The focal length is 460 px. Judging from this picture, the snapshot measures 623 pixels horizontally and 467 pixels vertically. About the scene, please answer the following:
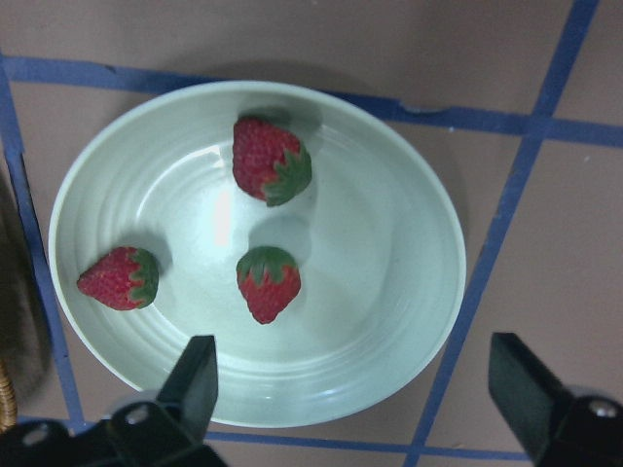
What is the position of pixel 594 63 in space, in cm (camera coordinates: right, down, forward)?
(11.5, -7.1, 18.9)

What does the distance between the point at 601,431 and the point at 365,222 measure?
0.14 metres

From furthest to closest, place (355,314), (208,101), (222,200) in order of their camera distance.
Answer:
(355,314) → (222,200) → (208,101)

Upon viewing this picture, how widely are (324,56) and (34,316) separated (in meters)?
0.22

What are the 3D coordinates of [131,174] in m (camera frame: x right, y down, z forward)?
(-0.082, -0.025, 0.200)

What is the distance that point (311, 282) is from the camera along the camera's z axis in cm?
23.9

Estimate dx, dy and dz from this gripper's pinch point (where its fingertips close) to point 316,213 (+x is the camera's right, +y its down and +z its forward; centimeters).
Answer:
(-1.3, -4.8, 5.9)

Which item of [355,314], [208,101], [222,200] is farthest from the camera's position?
[355,314]

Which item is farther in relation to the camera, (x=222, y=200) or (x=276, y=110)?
(x=222, y=200)

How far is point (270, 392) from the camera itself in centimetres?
27.0

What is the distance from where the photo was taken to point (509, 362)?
0.419 feet

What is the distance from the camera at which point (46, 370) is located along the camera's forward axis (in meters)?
0.28

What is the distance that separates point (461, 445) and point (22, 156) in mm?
322

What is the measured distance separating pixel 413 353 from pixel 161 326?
13.8 centimetres

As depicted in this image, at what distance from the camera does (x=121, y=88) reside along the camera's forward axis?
0.20 m

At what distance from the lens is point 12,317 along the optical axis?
10.31 inches

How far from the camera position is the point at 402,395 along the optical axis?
29.4cm

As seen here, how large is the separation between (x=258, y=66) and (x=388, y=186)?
2.99 inches

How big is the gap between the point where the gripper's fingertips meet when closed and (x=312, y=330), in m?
0.10

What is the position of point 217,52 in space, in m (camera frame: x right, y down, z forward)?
(-0.042, -0.074, 0.188)

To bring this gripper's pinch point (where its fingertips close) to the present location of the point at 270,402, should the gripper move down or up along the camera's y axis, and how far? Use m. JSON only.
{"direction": "down", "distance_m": 0.062}

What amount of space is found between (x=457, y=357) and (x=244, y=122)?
190mm

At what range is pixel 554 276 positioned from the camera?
0.807 ft

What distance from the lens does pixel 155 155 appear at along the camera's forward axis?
7.71 inches

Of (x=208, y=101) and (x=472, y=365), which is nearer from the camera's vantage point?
(x=208, y=101)

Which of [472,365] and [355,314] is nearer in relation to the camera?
[355,314]

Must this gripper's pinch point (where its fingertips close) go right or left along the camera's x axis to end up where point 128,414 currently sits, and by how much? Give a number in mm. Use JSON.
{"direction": "left", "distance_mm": 52}
